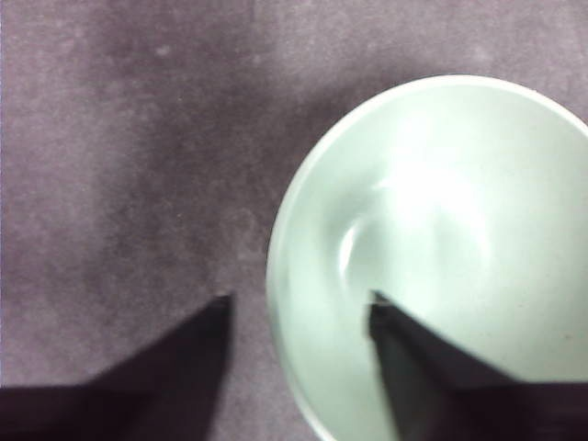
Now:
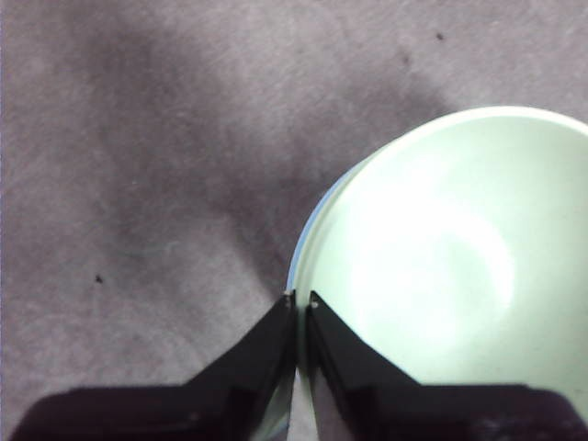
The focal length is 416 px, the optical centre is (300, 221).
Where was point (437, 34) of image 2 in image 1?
out of view
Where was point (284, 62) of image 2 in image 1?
out of view
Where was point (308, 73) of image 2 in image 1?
out of view
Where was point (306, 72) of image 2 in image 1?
out of view
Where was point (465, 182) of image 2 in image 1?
out of view
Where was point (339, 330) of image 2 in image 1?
on the gripper
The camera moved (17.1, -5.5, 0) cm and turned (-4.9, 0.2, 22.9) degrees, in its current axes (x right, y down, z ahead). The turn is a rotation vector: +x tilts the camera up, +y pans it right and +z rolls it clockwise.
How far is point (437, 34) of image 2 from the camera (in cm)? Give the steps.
In image 1: out of view, so can't triangulate
Estimated depth ~ 23.6 cm
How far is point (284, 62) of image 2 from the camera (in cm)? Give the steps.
In image 1: out of view, so can't triangulate
Estimated depth ~ 22.2 cm
